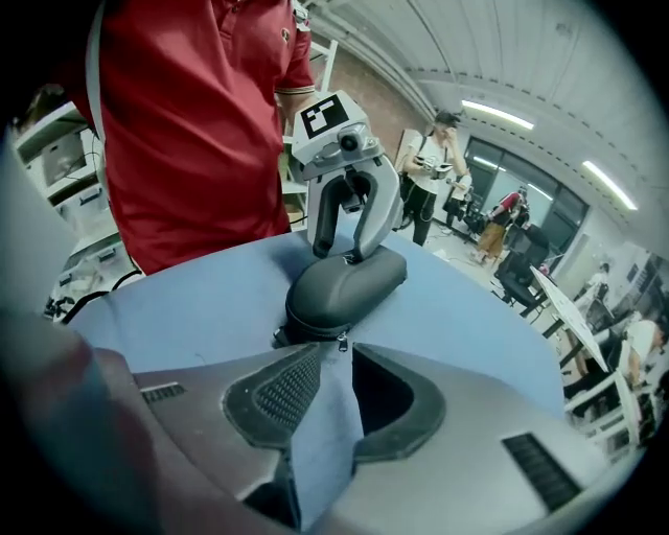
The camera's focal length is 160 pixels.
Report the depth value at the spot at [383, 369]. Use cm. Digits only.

7.5

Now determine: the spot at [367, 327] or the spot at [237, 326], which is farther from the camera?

spot at [367, 327]

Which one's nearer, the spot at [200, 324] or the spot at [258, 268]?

spot at [200, 324]

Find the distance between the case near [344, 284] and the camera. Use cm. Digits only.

11.2

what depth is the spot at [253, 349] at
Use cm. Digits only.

11.7

